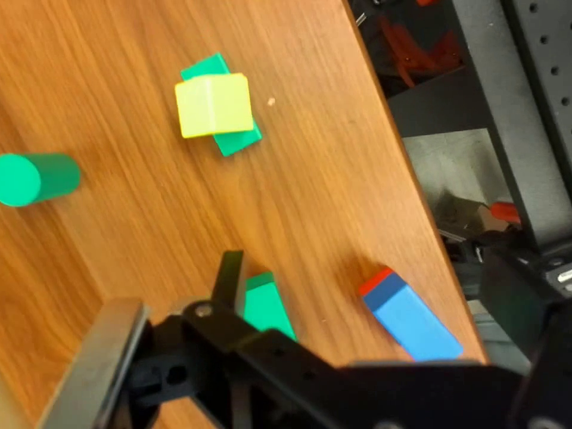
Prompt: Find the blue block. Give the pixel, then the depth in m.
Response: (417, 322), 0.297 meters

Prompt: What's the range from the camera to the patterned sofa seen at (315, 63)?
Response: I can't see the patterned sofa here.

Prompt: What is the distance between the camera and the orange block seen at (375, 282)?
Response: 0.322 meters

